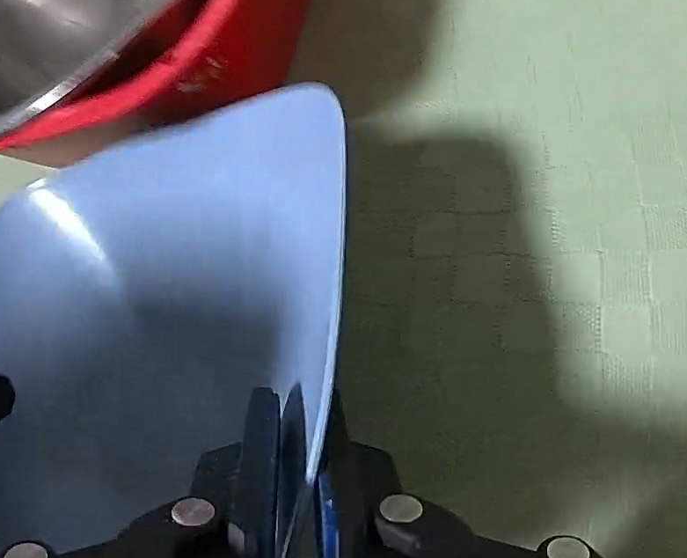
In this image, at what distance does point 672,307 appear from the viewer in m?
0.154

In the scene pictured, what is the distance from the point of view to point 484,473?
162mm

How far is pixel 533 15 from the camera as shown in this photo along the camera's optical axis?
20.2cm

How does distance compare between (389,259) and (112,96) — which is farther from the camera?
(389,259)

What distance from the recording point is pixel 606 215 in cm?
17.1

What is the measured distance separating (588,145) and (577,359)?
7.7cm

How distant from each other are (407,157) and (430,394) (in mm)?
91

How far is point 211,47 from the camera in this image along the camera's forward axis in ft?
0.517

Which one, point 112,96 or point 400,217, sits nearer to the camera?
point 112,96

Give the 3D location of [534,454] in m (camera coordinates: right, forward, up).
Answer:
(0.061, 0.158, -0.055)

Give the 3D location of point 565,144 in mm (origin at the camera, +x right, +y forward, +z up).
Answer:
(82, 183, 48)

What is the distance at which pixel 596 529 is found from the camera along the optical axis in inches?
5.64

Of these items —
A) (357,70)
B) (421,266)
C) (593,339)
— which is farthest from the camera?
(357,70)

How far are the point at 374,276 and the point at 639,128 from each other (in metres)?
0.116

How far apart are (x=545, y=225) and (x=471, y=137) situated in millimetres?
46

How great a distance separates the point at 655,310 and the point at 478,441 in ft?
0.237

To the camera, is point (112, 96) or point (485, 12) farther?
point (485, 12)

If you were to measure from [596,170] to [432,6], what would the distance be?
10.9 cm

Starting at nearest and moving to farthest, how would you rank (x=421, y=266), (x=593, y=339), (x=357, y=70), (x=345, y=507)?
1. (x=345, y=507)
2. (x=593, y=339)
3. (x=421, y=266)
4. (x=357, y=70)

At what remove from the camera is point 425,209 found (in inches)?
7.76

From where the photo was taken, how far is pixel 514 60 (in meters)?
0.201

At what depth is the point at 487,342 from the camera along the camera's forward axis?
0.574 ft

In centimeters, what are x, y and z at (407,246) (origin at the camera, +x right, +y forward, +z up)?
(2.3, 19.5, 1.2)
